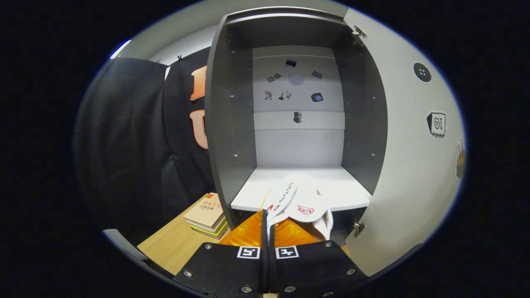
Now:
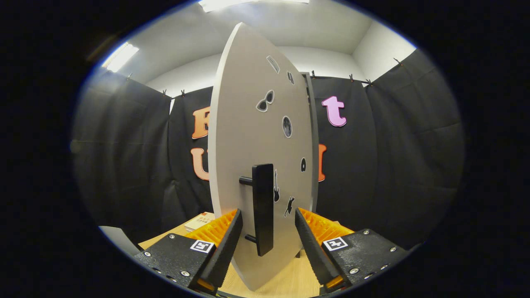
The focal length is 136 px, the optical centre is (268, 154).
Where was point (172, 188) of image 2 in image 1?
[170, 165]
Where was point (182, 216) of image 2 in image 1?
[185, 199]
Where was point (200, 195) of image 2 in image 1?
[203, 170]
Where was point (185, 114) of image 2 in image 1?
[183, 76]
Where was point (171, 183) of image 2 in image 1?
[169, 159]
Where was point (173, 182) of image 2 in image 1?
[172, 157]
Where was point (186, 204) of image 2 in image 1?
[188, 183]
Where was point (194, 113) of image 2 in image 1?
[193, 73]
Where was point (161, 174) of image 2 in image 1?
[156, 149]
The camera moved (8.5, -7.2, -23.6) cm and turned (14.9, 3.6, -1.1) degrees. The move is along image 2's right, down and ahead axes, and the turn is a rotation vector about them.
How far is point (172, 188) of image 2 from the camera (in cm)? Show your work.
In image 1: (170, 165)
Lens distortion: too large to triangulate
Depth by eye ≈ 96.2 cm
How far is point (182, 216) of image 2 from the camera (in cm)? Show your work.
In image 1: (185, 199)
Lens distortion: too large to triangulate
Depth by eye ≈ 96.2 cm
